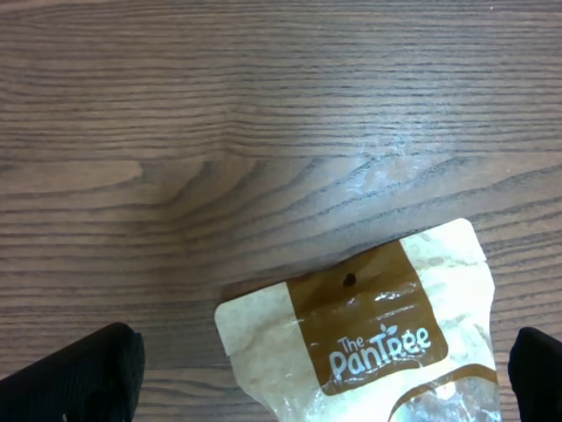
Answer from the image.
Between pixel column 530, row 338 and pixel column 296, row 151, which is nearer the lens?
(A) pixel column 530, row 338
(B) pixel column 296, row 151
(A) pixel column 530, row 338

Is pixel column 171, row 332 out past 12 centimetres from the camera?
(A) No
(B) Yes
(B) Yes

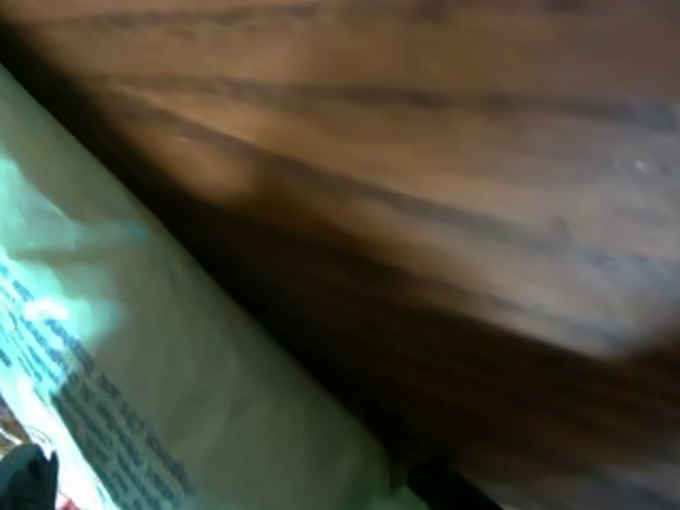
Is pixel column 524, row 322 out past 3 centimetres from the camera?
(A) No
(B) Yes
(B) Yes

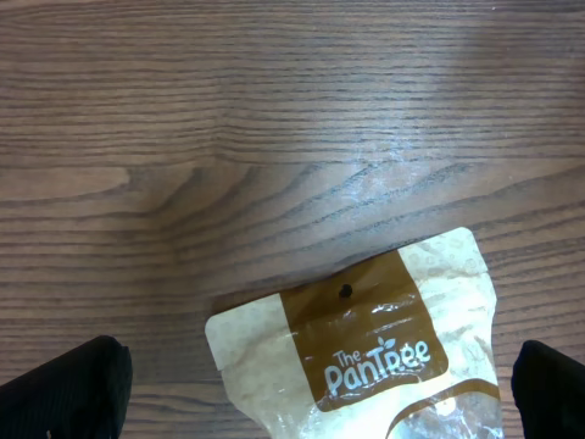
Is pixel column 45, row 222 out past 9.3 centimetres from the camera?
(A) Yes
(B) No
(A) Yes

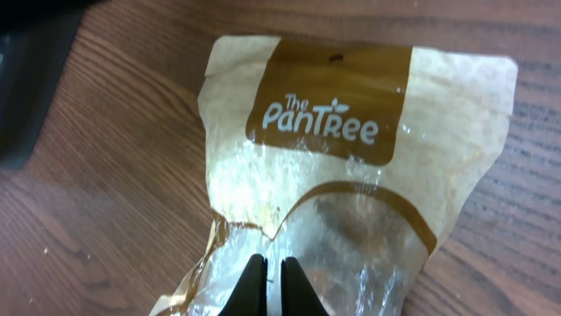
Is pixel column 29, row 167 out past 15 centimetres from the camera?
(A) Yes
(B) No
(A) Yes

